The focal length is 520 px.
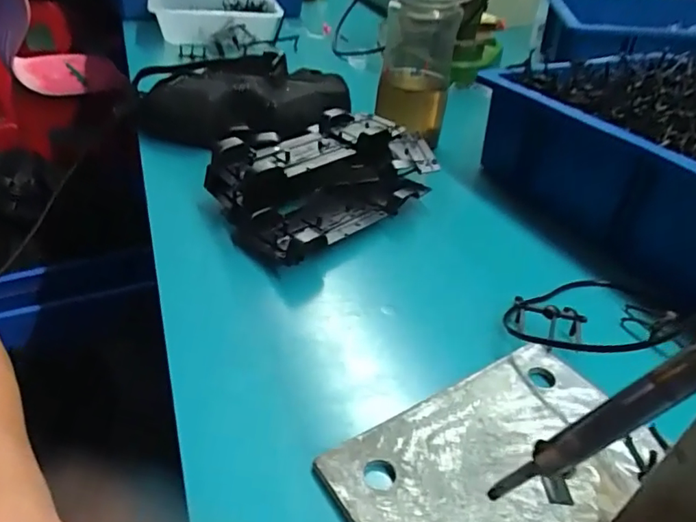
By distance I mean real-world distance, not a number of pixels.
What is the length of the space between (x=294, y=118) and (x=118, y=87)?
2.934 ft

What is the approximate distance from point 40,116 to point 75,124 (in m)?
0.15

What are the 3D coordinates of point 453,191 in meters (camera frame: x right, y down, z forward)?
(0.112, -0.074, 0.556)

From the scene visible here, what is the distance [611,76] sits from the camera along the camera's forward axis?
1.957 feet

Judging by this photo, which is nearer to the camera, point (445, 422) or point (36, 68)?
point (445, 422)

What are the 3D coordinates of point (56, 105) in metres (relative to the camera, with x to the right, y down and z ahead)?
(-0.742, -0.397, 1.282)

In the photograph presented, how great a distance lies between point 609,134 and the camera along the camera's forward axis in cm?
44.6

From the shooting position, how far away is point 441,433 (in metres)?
0.32

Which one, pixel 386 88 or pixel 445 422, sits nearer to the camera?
pixel 445 422

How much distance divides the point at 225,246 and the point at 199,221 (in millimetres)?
50

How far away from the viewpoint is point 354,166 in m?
0.53

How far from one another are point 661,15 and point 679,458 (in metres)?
0.99

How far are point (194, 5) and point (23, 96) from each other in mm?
676

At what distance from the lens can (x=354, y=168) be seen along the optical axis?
1.739 feet

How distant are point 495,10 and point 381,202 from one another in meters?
0.72

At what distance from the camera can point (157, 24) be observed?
94.4 centimetres

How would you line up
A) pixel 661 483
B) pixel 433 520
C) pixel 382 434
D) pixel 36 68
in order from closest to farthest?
pixel 661 483 → pixel 433 520 → pixel 382 434 → pixel 36 68

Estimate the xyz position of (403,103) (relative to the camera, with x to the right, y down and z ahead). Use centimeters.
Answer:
(7.5, -21.7, 71.6)

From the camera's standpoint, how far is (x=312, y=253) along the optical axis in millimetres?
454

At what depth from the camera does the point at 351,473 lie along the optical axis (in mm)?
292

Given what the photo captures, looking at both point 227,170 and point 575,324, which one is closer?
point 575,324

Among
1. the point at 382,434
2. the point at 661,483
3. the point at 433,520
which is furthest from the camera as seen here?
the point at 382,434

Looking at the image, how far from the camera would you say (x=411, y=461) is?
11.90 inches
